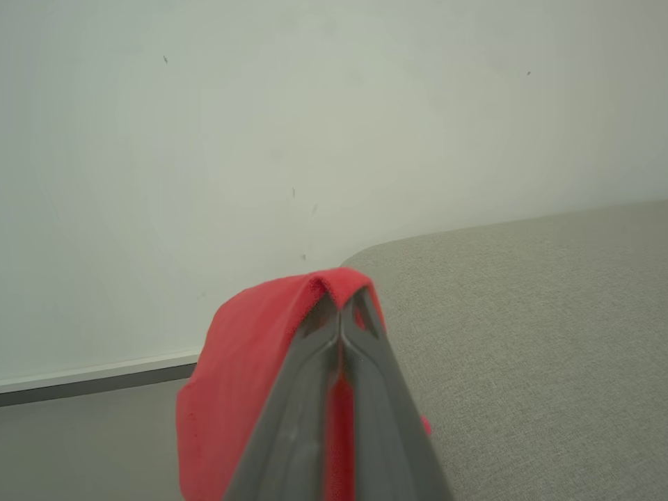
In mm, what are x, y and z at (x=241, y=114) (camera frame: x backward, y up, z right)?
(-511, 197, -134)

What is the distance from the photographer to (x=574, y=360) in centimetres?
24.1

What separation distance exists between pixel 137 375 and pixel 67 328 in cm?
15.7

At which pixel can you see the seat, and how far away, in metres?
(568,314), 0.282 metres

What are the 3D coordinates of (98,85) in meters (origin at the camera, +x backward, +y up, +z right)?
(-0.476, 0.222, -0.318)

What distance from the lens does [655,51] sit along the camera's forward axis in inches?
20.45

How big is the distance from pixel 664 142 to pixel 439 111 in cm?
46.5

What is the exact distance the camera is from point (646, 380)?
215 mm

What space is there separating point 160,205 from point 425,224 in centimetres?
45.0

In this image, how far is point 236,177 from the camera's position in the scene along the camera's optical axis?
21.62 inches

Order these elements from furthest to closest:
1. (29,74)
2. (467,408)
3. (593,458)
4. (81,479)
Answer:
(81,479) > (29,74) > (467,408) > (593,458)

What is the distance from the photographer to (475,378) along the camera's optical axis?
24.9 centimetres

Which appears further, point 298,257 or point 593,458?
point 298,257

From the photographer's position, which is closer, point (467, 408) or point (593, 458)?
point (593, 458)

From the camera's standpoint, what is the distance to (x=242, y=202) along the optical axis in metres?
0.57

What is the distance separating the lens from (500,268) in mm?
361

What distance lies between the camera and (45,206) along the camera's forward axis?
0.53 m

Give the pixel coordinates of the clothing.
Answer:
[242,376]

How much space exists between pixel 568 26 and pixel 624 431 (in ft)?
1.87
